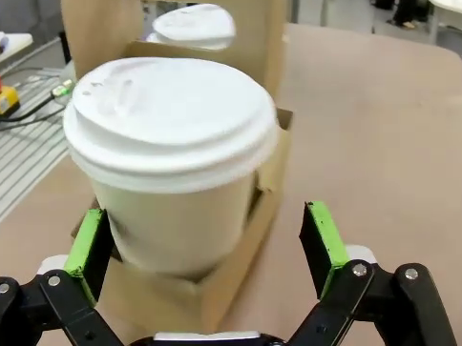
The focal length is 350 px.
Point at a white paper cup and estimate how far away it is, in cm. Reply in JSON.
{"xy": [170, 135], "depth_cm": 11.1}
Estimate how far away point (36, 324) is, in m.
0.10
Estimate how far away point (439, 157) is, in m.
0.34
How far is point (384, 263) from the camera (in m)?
0.24
